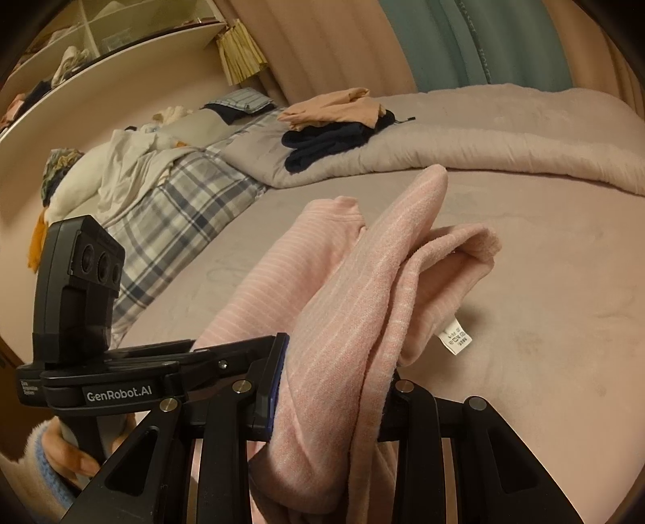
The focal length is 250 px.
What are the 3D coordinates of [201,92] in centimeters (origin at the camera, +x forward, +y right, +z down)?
(104.1, -71.5, -109.8)

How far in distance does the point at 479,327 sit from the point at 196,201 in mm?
767

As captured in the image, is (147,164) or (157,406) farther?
(147,164)

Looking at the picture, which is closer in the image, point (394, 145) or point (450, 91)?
point (394, 145)

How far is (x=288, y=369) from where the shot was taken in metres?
0.083

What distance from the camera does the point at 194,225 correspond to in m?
0.658

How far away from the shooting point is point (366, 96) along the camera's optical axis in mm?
570

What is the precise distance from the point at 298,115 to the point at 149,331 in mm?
672

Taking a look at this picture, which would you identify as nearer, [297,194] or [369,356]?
[369,356]

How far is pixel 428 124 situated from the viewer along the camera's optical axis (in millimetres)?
490

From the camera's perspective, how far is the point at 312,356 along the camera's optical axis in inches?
3.08

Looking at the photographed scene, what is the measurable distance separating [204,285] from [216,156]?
0.567m

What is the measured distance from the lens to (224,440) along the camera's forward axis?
53 mm

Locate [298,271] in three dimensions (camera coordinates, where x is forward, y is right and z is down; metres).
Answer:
(0.173, -0.016, -0.004)

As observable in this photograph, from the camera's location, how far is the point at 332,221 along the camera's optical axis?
201 mm

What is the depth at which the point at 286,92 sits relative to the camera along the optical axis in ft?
3.903

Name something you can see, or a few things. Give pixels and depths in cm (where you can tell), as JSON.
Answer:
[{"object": "care label", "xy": [456, 337]}, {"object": "dark garment", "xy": [327, 145], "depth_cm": 59.6}]

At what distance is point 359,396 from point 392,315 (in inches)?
1.14
